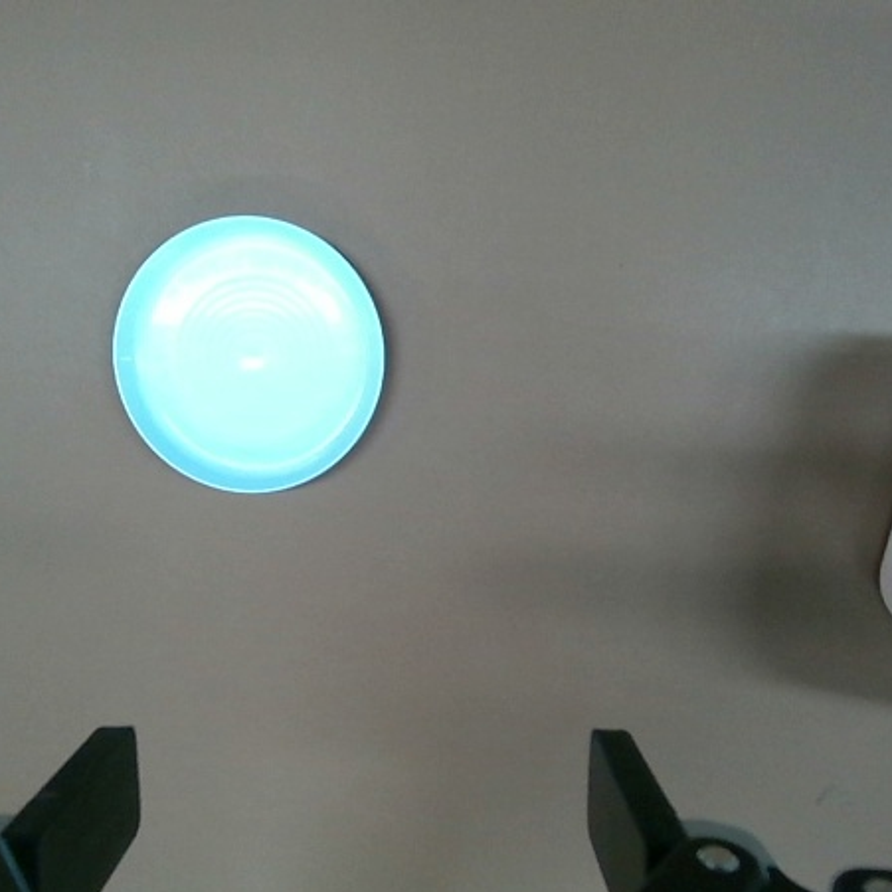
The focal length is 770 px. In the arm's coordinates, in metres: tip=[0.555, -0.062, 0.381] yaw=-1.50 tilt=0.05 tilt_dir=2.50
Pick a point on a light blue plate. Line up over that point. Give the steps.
Light blue plate: at (250, 335)
Where the gripper would land: (414, 503)
Offset right in the image ≈ -0.111 m
Offset up in the image ≈ 0.120 m
Image right, in the arm's axes = (cos(yaw), sin(yaw)) = (cos(-1.50), sin(-1.50)) = (0.071, -0.997)
Image up, in the arm's axes = (-sin(yaw), cos(yaw)) = (0.997, 0.071)
Move = offset right * image right + offset up * image up = -0.111 * (0.071, -0.997) + 0.120 * (0.997, 0.071) = (0.112, 0.119) m
Target = tip + move = (0.555, -0.062) + (0.112, 0.119) = (0.667, 0.057) m
Length of the move = sqrt(0.112^2 + 0.119^2) = 0.163 m
Lined up before the move (within 0.02 m)? 0.163 >= 0.02, so no
